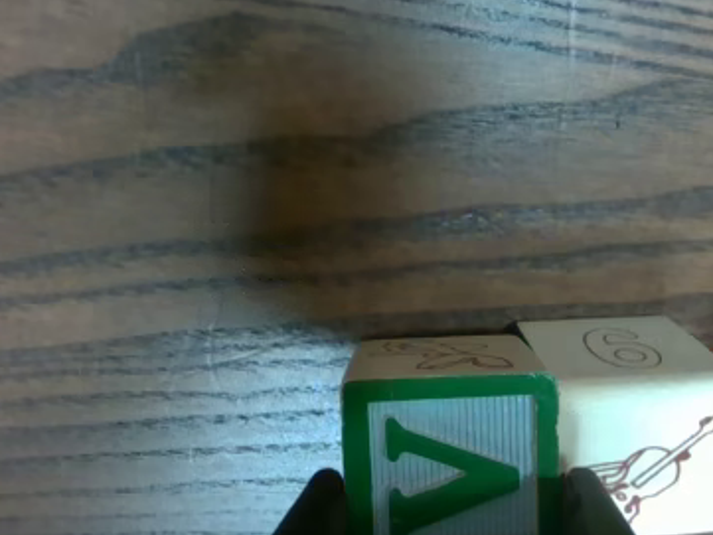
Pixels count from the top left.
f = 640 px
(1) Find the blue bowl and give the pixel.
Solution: I can't tell, because I don't see any blue bowl.
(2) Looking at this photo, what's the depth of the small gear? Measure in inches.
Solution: I can't see the small gear here.
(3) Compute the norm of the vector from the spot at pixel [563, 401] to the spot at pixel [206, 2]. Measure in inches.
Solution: Roughly 3.3 inches
